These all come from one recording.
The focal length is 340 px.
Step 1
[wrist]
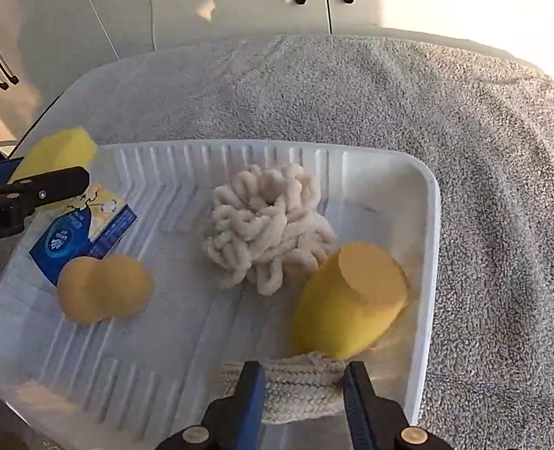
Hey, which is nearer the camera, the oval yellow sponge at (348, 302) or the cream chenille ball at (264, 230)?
The closer one is the oval yellow sponge.
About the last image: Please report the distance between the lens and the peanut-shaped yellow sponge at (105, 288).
The peanut-shaped yellow sponge at (105, 288) sits about 6.5 inches away.
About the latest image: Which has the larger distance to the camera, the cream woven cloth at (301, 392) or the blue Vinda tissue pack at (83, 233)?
The blue Vinda tissue pack.
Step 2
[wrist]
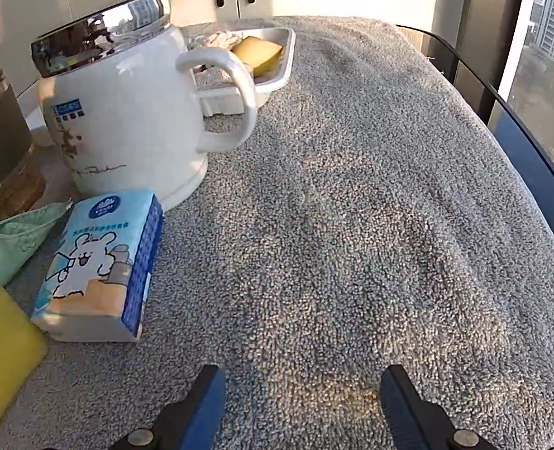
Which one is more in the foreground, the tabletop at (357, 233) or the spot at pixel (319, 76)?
The tabletop at (357, 233) is in front.
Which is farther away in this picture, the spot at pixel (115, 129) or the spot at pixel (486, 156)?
The spot at pixel (486, 156) sits farther back.
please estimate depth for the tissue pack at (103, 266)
That's 5.3 inches.
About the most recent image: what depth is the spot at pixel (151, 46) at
That's 5.5 inches.
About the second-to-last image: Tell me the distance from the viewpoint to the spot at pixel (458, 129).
8.8 inches or so.
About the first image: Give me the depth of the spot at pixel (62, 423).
About 5.2 inches.
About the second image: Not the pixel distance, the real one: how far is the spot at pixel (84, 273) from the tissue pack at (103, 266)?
roughly 0.4 inches
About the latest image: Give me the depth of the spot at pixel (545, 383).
Roughly 4.1 inches from the viewpoint.
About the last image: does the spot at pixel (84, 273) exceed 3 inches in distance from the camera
yes
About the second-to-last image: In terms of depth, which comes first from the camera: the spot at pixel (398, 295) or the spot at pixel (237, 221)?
The spot at pixel (398, 295) is the nearer one.
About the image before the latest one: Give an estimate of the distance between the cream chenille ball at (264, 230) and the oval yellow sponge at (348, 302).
Looks like 1.9 inches.
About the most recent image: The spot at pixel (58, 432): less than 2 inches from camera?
no
